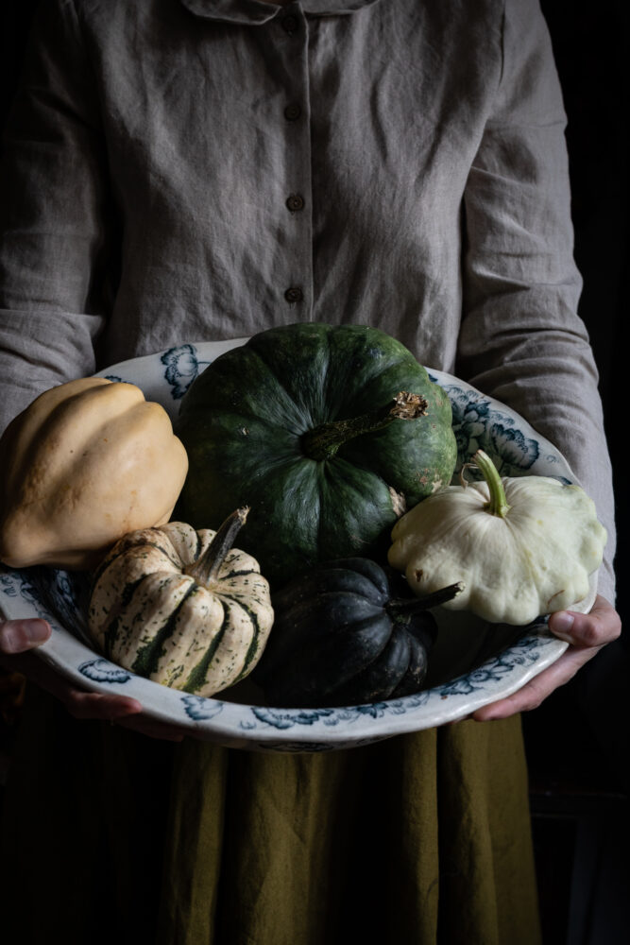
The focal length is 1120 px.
What's the white pattypan squash located at (502, 544)'s width? Give it in millimetres. Tell me briefly. Probably around 134 millimeters.
Tell me if the striped carnival squash located at (182, 607) is wider than 200 millimeters. Yes or no? No.
For my lab report, what is the width of the green kabocha pumpkin located at (314, 442)? Give it in millimetres. Tell me briefly. Approximately 185 millimeters.
Work out how far the striped carnival squash located at (182, 607) is from the camera's viewpoint. Give it in millimetres. Tell me briefly. The camera is 669 millimeters from the striped carnival squash located at (182, 607).
I'm wondering how far the pumpkin stem located at (360, 425) is from the striped carnival squash located at (182, 607). Give it in millimetres. Tell me briefly. Around 172 millimeters.
In three-dimensional space, how far apart are the green kabocha pumpkin located at (314, 442) and the white pattypan squash located at (502, 544)? Give it in millimetres. Tell me briefly. Straight line: 147 millimeters.
